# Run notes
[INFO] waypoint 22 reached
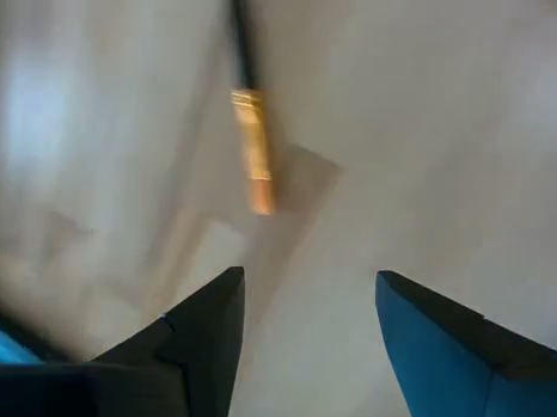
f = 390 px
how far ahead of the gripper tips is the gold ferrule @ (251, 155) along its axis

7.8 centimetres

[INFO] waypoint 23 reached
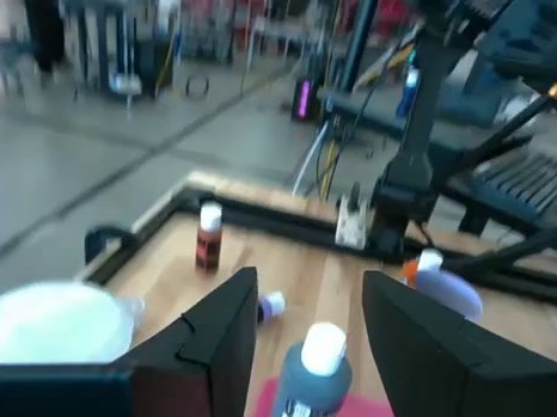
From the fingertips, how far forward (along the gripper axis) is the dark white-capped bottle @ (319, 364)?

11.0 centimetres

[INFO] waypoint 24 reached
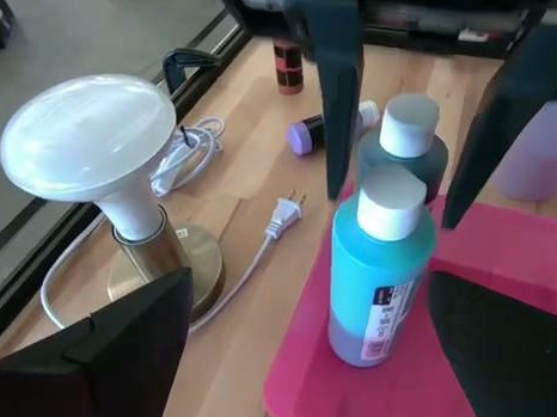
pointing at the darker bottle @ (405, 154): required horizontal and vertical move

right 5.7 centimetres; up 1.7 centimetres

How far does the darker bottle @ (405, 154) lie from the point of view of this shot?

20.2 centimetres

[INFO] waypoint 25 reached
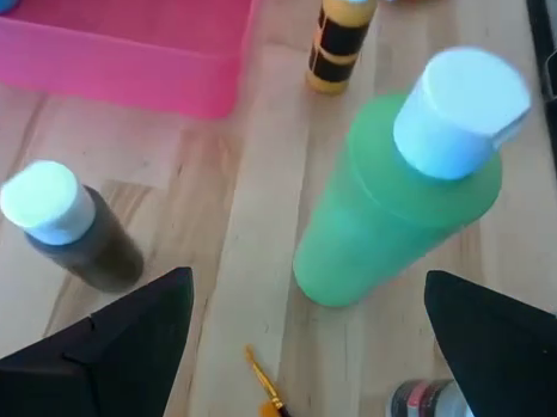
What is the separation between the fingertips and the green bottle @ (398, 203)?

3.4 centimetres

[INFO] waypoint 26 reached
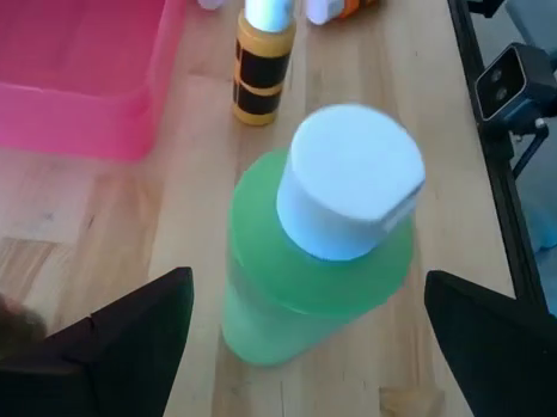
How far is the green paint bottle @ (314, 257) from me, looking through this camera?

8.8 centimetres

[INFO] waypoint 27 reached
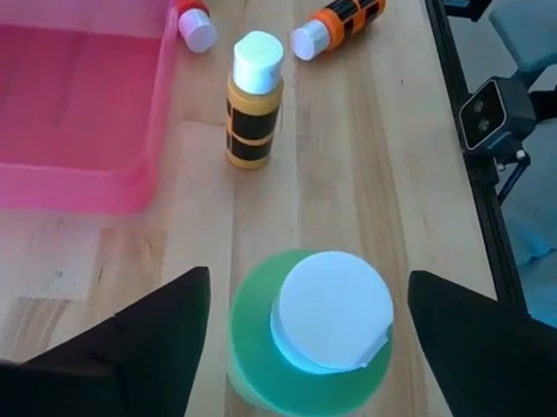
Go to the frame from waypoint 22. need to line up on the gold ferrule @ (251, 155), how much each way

left 2.1 centimetres; up 2.2 centimetres

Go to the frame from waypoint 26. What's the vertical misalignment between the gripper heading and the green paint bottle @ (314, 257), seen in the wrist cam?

up 1.7 centimetres

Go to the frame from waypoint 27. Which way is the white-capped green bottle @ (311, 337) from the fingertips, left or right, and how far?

left 0.2 centimetres

